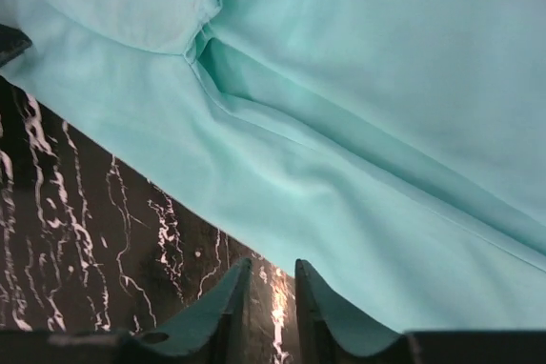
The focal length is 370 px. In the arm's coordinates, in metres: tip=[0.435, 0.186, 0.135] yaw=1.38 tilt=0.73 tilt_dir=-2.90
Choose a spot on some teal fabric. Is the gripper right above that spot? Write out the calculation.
Teal fabric: at (377, 133)
Where the gripper would land: (336, 211)
Error right in the image ≈ 0.027 m
Error up in the image ≈ 0.052 m
Image right, in the arm's axes = (cos(yaw), sin(yaw)) = (cos(1.38), sin(1.38)) = (0.190, 0.982)
Image up, in the arm's axes = (-sin(yaw), cos(yaw)) = (-0.982, 0.190)
Move = error right × image right + error up × image up = 0.027 × (0.190, 0.982) + 0.052 × (-0.982, 0.190) = (-0.046, 0.036) m
New position = tip + move = (0.435, 0.186) + (-0.046, 0.036) = (0.389, 0.222) m
Distance to move = √((-0.046)² + 0.036²) = 0.058 m
Lined up (within 0.02 m)? 0.058 ≥ 0.02, so no
